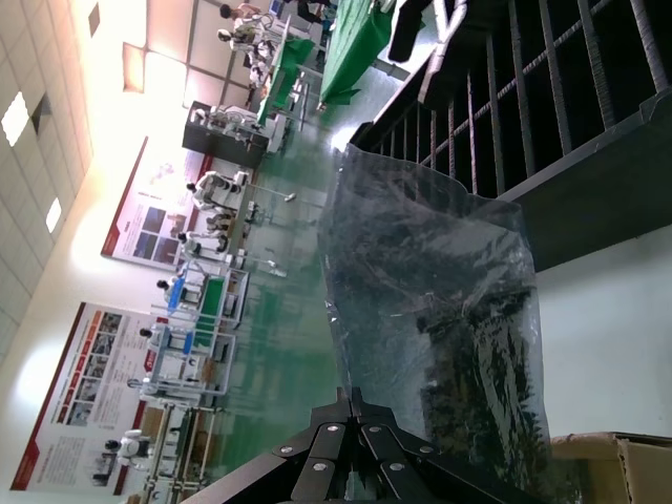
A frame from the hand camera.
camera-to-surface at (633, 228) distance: 1.3 ft.
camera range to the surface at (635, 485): 1.1 ft.
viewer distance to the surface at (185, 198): 27.7 ft.
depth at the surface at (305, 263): 14.0 ft.
